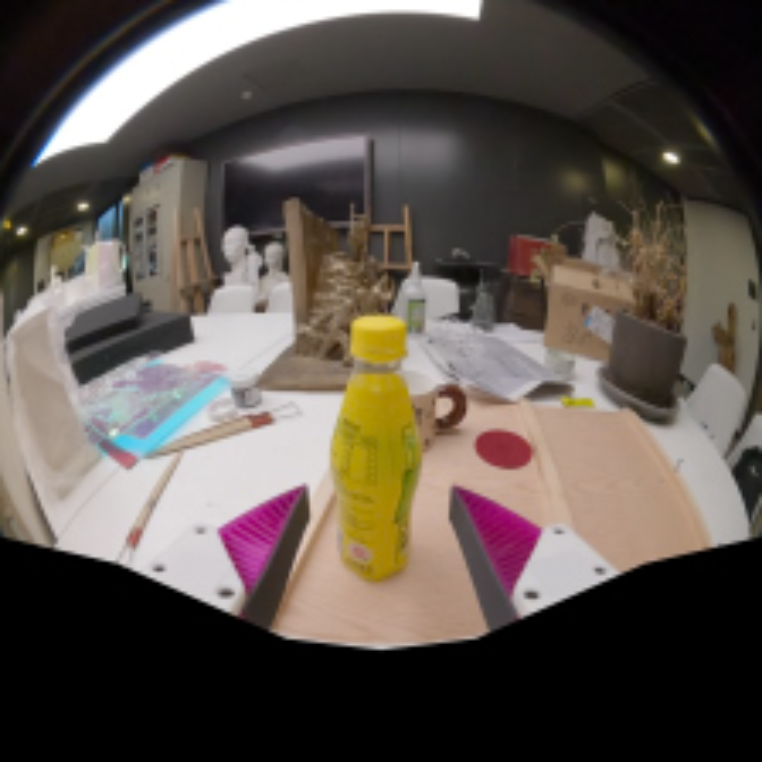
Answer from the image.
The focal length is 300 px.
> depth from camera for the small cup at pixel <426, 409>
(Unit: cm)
38.4cm.
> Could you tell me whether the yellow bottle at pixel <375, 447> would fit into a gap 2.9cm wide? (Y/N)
N
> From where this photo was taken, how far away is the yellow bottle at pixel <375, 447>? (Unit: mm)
The depth is 166mm.
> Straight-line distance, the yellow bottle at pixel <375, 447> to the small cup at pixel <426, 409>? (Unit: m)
Approximately 0.227m.
